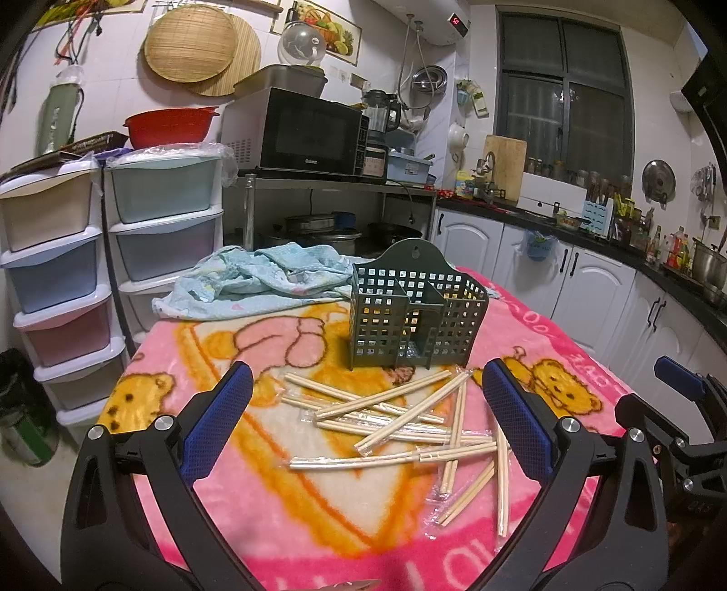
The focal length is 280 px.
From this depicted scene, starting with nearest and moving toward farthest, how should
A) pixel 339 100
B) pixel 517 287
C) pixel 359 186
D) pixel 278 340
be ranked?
pixel 278 340 → pixel 359 186 → pixel 339 100 → pixel 517 287

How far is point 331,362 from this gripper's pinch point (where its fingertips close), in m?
0.245

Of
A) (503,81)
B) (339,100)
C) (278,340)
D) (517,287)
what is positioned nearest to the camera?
(278,340)

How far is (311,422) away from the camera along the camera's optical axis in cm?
26.6

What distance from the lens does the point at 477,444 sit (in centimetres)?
24.6

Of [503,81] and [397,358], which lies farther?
[503,81]

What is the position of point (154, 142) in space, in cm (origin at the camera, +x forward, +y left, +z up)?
(49.1, 53.2, 37.4)

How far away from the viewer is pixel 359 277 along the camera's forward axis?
387 mm

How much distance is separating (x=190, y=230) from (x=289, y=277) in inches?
14.17

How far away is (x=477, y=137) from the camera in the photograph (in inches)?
69.99

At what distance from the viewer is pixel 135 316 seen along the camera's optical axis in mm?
601

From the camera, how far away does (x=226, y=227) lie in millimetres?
1011

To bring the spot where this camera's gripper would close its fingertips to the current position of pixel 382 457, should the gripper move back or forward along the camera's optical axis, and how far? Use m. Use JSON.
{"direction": "forward", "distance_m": 0.100}

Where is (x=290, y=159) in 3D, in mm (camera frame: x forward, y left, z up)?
(771, 222, 397)

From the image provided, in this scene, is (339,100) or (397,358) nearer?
(397,358)

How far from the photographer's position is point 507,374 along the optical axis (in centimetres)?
9.2

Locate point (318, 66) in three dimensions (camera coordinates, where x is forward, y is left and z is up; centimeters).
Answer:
(104.9, 21.8, 110.3)

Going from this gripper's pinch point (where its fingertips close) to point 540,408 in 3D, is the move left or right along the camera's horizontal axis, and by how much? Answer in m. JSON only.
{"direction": "right", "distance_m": 0.058}

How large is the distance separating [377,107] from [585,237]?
126.3cm

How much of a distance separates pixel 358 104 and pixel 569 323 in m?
1.497

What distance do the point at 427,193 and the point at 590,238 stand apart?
3.171 ft

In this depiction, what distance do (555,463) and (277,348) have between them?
370 mm

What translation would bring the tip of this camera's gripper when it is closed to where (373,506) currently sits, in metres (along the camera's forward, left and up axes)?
(0.052, -0.009, -0.146)

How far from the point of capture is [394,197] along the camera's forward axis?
172.3 cm

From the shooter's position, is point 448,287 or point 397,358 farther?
point 448,287

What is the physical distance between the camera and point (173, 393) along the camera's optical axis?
0.256 m

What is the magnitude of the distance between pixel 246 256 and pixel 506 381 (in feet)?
2.107
